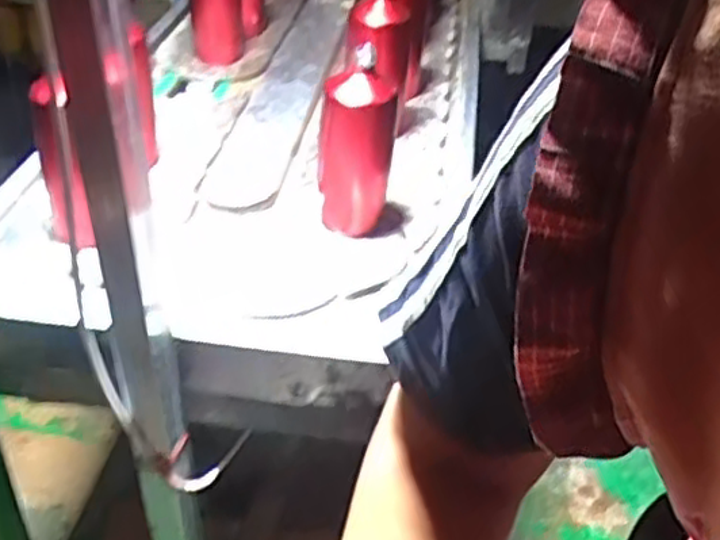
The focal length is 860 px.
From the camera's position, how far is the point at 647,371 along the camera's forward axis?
0.26 meters

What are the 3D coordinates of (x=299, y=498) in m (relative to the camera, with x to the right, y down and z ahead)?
(-0.096, 0.364, 1.365)

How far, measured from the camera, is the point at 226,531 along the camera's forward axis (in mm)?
1318

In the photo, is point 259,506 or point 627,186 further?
point 259,506

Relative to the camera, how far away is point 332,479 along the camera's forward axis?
54.60 inches

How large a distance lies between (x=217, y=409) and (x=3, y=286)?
1.107 feet

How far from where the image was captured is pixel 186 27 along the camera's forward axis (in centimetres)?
145.9

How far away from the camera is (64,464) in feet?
5.07

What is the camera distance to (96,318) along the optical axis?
0.93 metres

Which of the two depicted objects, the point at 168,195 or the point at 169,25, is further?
the point at 169,25

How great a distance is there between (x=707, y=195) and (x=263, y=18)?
52.26 inches

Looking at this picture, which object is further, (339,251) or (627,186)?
(339,251)

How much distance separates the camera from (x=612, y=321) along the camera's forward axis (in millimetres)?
252

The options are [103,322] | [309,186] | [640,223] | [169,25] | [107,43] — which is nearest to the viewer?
[640,223]

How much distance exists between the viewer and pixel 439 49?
1.39m

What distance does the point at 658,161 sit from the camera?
227 millimetres

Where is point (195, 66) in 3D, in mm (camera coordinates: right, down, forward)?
(-261, -322, 1360)

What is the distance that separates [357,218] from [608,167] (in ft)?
2.46

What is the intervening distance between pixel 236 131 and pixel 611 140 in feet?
3.24

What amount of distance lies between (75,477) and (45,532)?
0.341 feet

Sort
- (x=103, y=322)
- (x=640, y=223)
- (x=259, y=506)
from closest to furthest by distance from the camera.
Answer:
(x=640, y=223) → (x=103, y=322) → (x=259, y=506)

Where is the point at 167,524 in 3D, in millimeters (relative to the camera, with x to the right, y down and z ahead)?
(-204, 269, 907)

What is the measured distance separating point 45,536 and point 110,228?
64.6 centimetres
